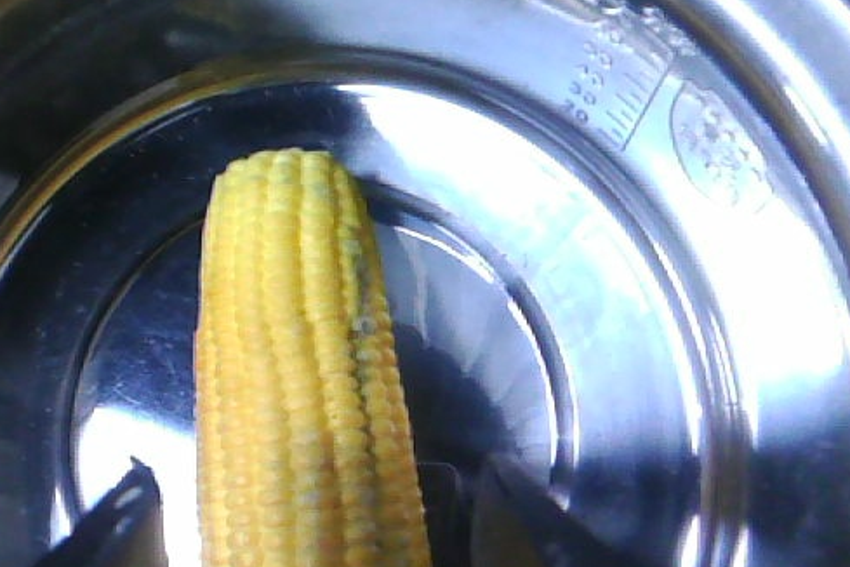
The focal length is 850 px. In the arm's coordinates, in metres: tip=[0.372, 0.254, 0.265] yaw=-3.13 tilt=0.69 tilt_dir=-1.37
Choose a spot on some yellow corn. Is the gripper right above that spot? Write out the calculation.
Yellow corn: at (299, 466)
Where the gripper would land: (354, 533)
Offset right in the picture ≈ -0.010 m
Offset up in the picture ≈ 0.012 m
Picture right, in the arm's axes = (cos(yaw), sin(yaw)) = (cos(-3.13), sin(-3.13)) = (-1.000, -0.012)
Picture up, in the arm's axes = (-sin(yaw), cos(yaw)) = (0.012, -1.000)
Move = offset right × picture right + offset up × picture up = -0.010 × (-1.000, -0.012) + 0.012 × (0.012, -1.000) = (0.010, -0.012) m
New position = tip + move = (0.372, 0.254) + (0.010, -0.012) = (0.382, 0.242) m
Distance to move = √(0.010² + (-0.012)²) = 0.016 m
Lined up (within 0.02 m)? 0.016 < 0.02, so yes
